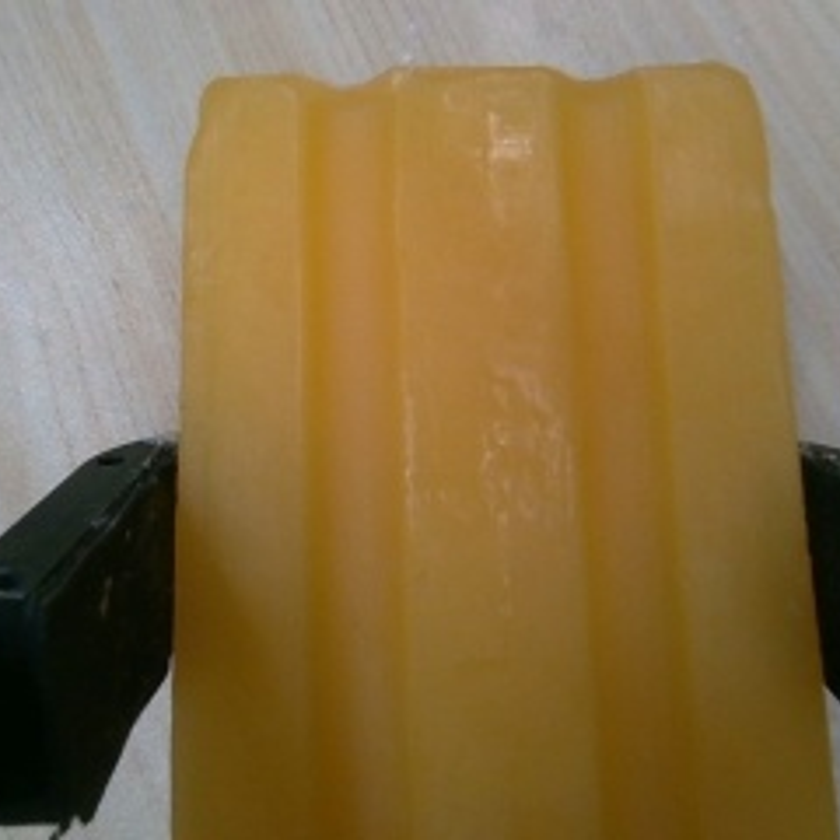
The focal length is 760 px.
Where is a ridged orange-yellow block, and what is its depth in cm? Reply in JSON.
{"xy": [495, 642], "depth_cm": 7.4}
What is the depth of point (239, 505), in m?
0.078
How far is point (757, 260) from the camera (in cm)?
8.2
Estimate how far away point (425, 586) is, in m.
0.075
